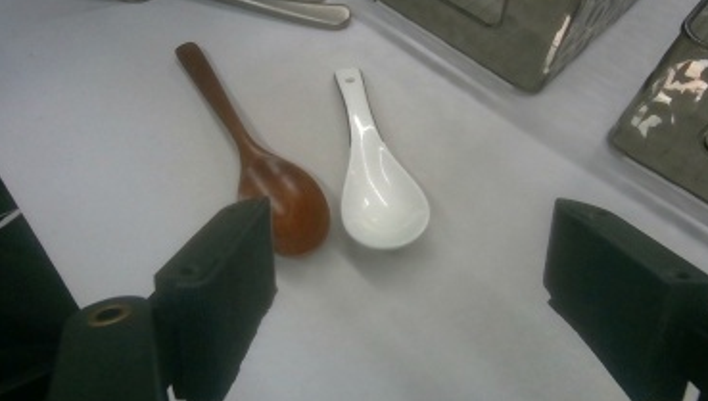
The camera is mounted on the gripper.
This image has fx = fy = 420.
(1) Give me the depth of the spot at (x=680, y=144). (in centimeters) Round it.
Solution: 20 centimeters.
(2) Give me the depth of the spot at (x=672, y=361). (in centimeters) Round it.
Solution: 7 centimeters.
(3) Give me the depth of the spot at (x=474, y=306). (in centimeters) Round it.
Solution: 19 centimeters.
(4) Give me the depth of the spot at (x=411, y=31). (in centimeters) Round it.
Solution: 28 centimeters.
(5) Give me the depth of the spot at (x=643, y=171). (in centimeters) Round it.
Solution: 22 centimeters.
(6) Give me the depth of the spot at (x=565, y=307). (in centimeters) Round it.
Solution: 9 centimeters.
